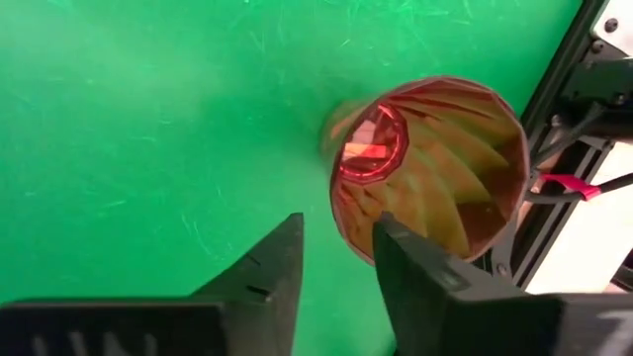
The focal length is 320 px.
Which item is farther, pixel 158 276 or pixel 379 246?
pixel 158 276

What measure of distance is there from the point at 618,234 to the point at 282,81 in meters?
0.34

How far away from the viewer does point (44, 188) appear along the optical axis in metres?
0.21

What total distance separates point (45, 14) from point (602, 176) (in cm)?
42.8

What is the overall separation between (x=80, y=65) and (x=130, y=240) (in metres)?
0.12

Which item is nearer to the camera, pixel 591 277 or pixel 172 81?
pixel 172 81

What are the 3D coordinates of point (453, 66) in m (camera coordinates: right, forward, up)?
(0.101, 0.233, 0.080)

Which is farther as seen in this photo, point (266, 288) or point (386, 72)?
point (386, 72)

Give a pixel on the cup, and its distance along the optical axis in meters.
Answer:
(434, 169), 0.155 meters

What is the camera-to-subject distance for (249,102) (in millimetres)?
216

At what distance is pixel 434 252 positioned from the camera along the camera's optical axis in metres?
0.08

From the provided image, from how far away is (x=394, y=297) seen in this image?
0.09 metres

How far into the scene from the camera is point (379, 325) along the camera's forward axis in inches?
11.37

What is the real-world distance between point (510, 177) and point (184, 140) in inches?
7.44

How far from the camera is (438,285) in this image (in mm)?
62

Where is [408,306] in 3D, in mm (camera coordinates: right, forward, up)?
(22, 76, -30)

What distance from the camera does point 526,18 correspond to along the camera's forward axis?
23.1cm

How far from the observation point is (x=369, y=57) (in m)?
0.22
